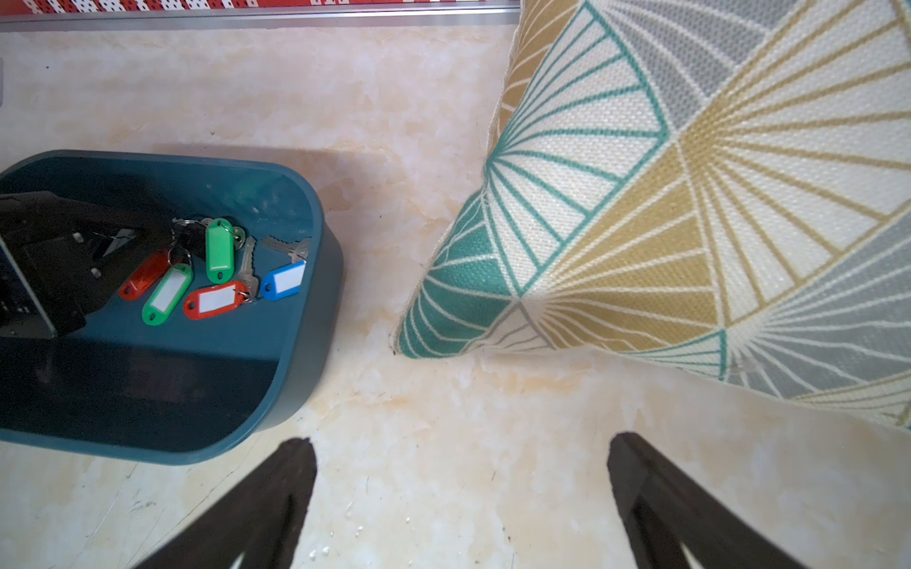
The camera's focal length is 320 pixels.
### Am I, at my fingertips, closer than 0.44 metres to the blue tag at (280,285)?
yes

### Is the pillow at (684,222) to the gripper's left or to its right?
right

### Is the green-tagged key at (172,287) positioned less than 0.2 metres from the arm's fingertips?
no

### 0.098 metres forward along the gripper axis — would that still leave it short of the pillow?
no

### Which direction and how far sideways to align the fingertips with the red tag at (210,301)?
left by 0.192 metres

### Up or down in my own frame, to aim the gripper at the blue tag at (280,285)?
down

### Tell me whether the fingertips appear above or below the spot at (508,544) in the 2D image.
above

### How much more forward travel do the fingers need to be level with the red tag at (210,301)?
0.148 metres

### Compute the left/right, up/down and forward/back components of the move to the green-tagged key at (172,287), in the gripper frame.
left by 0.227 metres, down by 0.029 metres, forward by 0.157 metres

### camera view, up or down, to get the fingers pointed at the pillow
up

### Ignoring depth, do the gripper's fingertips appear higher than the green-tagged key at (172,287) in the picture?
no

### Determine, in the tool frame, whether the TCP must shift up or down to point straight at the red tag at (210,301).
down

